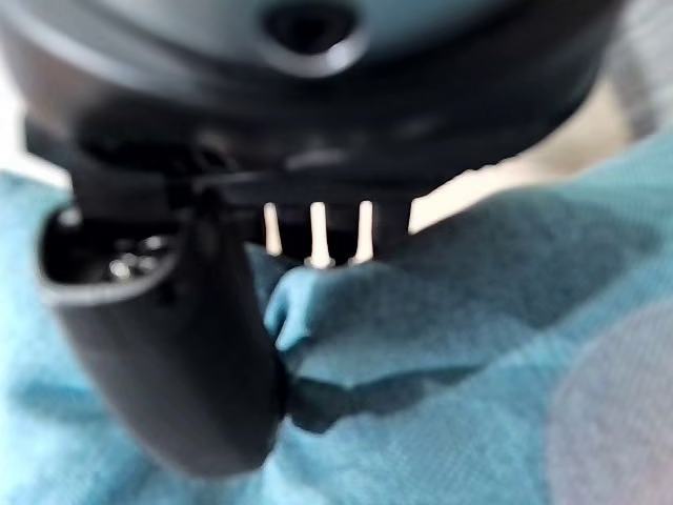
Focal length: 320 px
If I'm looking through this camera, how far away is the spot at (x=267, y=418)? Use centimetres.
9 cm.
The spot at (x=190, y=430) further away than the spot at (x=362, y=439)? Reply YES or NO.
NO.
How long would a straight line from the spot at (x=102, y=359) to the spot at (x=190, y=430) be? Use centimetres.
3 cm.
